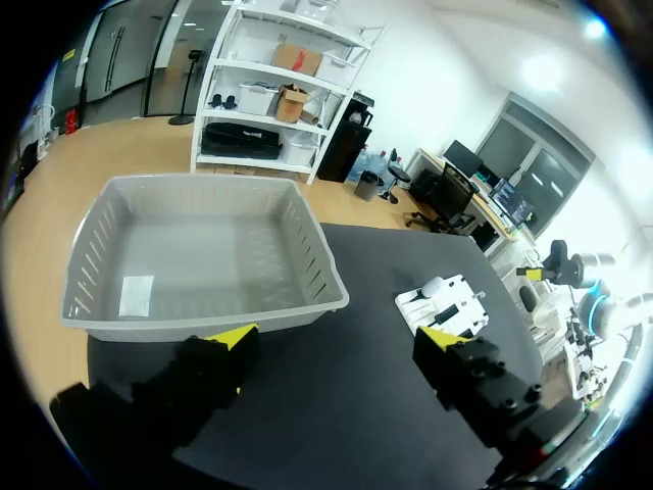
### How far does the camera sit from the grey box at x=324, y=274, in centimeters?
26.6 centimeters, roughly.

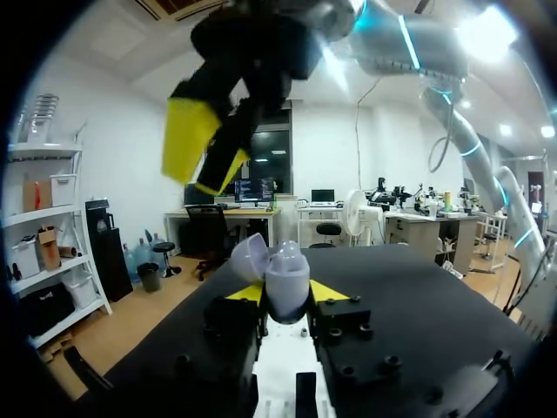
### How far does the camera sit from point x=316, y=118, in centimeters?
268.9 centimeters, roughly.

